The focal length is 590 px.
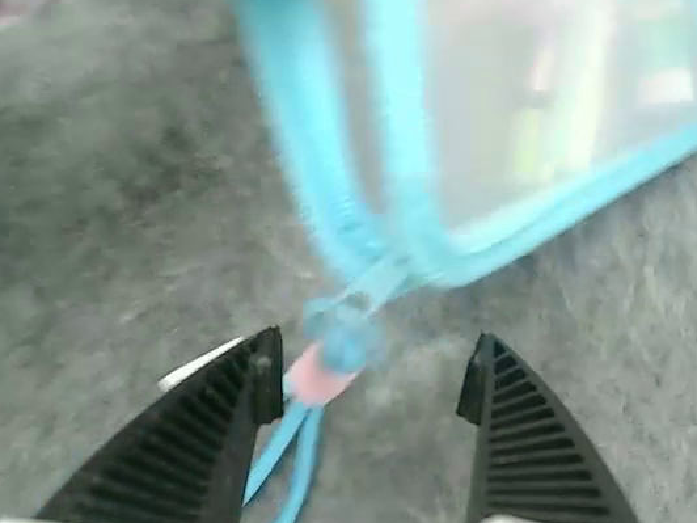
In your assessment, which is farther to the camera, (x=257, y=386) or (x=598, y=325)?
(x=598, y=325)

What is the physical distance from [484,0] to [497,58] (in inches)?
0.86

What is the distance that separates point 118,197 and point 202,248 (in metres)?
0.032

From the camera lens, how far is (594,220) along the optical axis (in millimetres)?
242

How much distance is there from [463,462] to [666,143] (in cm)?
15.4

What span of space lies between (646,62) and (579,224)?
0.076m

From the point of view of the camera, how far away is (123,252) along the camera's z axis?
0.645ft

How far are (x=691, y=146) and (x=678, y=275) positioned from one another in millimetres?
55

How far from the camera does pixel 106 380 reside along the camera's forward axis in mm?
193

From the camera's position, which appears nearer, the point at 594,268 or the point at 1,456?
the point at 1,456

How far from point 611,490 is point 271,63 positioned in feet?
0.571

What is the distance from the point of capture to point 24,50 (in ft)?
0.631

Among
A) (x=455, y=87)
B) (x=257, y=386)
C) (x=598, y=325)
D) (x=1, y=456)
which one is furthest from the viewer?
(x=598, y=325)

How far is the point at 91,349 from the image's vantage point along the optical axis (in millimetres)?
193

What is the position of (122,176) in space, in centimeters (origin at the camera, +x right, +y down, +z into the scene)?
(-7.6, -2.9, 19.8)

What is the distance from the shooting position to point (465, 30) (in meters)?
0.221

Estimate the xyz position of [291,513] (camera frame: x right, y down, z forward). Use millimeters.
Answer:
(-19, 86, 203)

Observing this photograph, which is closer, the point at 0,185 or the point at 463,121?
the point at 0,185

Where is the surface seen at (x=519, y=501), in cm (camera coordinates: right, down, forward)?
(2.4, 3.4, 8.6)

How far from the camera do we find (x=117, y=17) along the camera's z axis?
0.200 meters

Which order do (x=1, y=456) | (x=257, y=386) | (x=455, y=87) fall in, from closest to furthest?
(x=257, y=386) < (x=1, y=456) < (x=455, y=87)

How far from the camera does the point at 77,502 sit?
0.080m

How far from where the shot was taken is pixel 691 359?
0.249m
